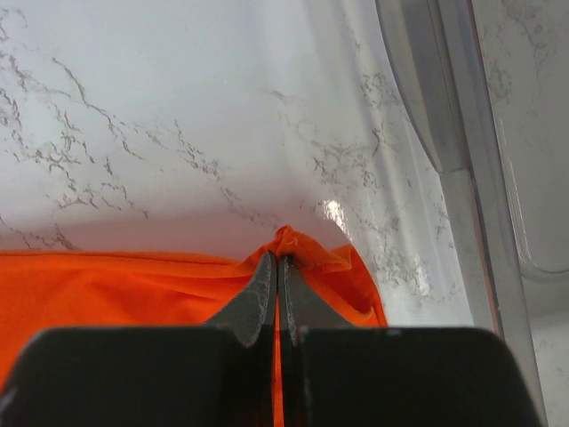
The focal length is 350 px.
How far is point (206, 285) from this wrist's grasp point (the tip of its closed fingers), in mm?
65

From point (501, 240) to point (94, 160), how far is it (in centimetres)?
20.2

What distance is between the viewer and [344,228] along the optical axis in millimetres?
205

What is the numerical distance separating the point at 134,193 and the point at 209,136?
5.5 centimetres

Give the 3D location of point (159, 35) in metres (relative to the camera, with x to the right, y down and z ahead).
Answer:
(-0.066, -0.096, 0.184)

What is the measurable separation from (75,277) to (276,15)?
0.603ft

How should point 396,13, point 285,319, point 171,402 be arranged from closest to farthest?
point 171,402 → point 285,319 → point 396,13

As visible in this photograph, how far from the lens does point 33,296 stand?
20.1 centimetres

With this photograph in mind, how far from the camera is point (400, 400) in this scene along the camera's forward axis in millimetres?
30

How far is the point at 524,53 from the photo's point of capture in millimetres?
185

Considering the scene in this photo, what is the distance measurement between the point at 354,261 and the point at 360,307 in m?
0.028

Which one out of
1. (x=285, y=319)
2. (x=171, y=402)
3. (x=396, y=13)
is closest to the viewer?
(x=171, y=402)

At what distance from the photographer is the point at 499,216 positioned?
0.377 feet

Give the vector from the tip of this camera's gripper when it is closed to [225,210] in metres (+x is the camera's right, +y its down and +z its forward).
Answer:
(-0.032, -0.023, 0.054)

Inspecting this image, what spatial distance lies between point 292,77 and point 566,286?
208 millimetres

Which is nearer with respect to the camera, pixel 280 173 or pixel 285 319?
pixel 285 319

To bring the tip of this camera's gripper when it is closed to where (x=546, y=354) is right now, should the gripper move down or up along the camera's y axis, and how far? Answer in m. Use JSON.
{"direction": "down", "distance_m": 0.070}

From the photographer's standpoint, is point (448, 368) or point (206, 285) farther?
point (206, 285)

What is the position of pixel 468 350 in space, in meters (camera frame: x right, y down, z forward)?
(0.018, 0.013, 0.033)

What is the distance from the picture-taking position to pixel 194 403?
1.20 inches

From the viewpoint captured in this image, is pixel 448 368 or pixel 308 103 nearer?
pixel 448 368

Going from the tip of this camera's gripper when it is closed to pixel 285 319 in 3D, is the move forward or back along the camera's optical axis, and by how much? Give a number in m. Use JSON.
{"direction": "back", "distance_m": 0.067}

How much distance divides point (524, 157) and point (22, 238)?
0.297 metres

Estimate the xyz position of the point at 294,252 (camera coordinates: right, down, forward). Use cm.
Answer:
(0.5, 1.7, 16.0)

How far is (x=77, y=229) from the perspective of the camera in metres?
0.205

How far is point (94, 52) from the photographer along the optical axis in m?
0.186

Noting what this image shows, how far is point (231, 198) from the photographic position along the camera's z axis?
20.2cm
